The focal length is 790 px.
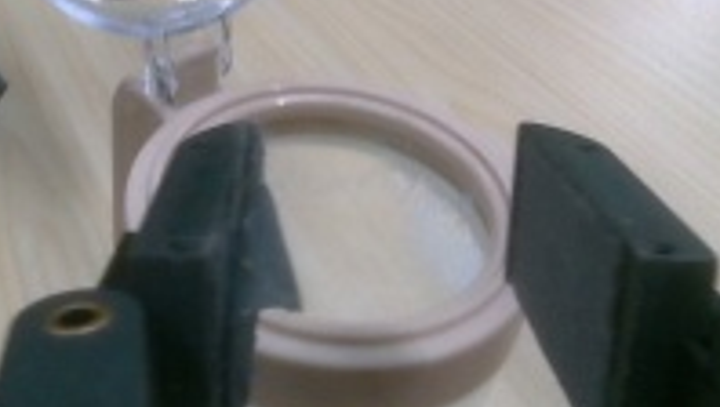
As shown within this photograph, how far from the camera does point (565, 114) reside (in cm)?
35.4

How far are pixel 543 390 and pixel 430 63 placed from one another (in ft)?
0.586

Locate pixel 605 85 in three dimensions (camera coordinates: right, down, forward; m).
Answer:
(0.116, -0.057, 0.378)

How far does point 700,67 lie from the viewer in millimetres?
405

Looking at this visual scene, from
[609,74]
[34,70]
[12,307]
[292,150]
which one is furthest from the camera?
[609,74]

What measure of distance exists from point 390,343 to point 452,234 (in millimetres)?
38

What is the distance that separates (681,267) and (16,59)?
0.314 m

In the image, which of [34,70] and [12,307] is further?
[34,70]

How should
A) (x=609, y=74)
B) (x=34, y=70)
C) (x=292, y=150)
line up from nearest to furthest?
(x=292, y=150), (x=34, y=70), (x=609, y=74)

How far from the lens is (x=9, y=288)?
0.239 meters

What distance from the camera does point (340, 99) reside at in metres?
0.172

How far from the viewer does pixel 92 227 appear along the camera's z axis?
0.264m

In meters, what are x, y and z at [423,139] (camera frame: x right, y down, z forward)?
(0.013, -0.014, 0.170)

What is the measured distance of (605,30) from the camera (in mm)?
420

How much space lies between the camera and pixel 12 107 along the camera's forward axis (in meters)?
0.302

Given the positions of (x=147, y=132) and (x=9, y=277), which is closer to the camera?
(x=147, y=132)

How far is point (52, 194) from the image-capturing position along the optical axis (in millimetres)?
271

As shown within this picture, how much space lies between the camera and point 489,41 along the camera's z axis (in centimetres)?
39.5

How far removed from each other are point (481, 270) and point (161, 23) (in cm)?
7.9

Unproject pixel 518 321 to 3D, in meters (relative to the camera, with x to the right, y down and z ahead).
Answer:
(0.026, 0.019, 0.137)

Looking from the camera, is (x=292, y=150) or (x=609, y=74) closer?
(x=292, y=150)

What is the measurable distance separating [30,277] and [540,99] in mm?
229

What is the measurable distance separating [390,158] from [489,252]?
0.124 ft
